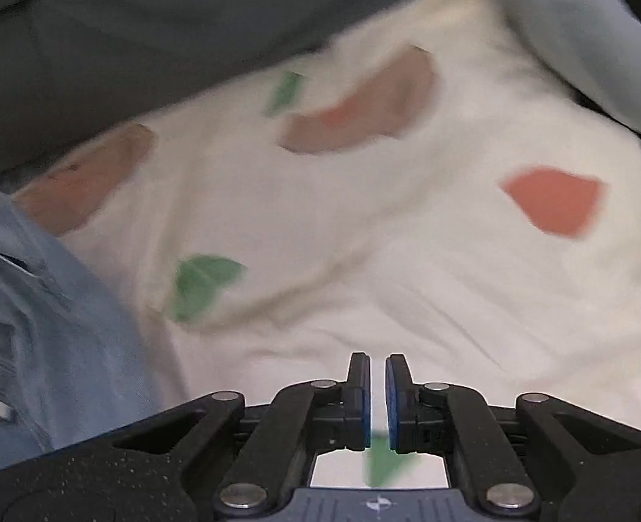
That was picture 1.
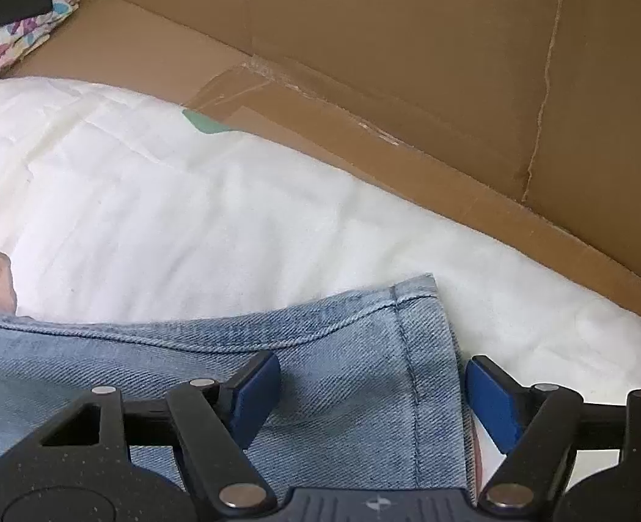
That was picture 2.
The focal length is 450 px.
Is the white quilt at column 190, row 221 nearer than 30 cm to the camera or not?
yes

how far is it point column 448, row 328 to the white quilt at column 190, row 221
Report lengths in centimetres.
about 12.0 cm

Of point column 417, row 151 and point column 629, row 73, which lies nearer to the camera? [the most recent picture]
point column 629, row 73

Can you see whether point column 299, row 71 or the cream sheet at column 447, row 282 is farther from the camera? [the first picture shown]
point column 299, row 71

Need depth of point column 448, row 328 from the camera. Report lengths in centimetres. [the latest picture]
about 14.8 cm

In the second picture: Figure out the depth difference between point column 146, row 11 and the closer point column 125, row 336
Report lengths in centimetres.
about 21.3 cm

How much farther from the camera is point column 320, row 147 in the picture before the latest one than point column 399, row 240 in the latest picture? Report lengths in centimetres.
21.4 cm

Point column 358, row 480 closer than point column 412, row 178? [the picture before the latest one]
yes

